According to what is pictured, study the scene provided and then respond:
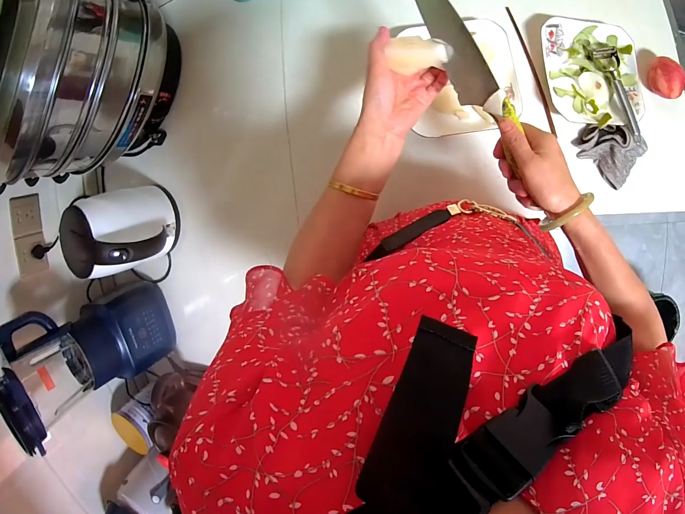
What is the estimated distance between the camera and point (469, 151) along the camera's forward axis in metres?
0.498

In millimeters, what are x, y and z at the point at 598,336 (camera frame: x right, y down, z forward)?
(159, 53, 169)

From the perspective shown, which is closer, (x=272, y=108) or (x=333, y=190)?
(x=333, y=190)

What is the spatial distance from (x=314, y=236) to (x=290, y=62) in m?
0.381

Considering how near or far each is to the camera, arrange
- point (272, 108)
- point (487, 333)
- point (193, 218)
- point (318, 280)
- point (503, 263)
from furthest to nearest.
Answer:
point (193, 218) > point (272, 108) > point (318, 280) > point (503, 263) > point (487, 333)

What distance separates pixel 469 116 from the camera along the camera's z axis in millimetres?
480

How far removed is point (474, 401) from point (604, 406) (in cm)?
8.1

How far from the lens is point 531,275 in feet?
0.661

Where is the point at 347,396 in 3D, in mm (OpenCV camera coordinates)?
(1, 70, 163)

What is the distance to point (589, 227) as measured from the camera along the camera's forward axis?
256 mm

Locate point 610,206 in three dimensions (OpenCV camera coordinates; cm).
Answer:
(113.4, -21.5, 113.3)

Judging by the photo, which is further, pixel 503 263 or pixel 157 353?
pixel 157 353

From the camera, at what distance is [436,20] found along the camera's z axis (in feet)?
0.918

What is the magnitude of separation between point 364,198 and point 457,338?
22.1 cm

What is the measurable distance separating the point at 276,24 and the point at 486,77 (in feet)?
1.462

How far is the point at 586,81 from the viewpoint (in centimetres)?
40.2

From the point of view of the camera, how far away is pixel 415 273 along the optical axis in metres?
0.211

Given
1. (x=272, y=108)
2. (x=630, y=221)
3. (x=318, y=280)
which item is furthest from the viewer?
(x=630, y=221)

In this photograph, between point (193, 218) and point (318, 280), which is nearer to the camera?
point (318, 280)

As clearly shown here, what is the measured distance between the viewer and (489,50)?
43.0 centimetres

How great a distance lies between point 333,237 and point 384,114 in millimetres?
135

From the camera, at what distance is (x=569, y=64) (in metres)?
0.413

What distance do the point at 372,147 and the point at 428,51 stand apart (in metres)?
0.121
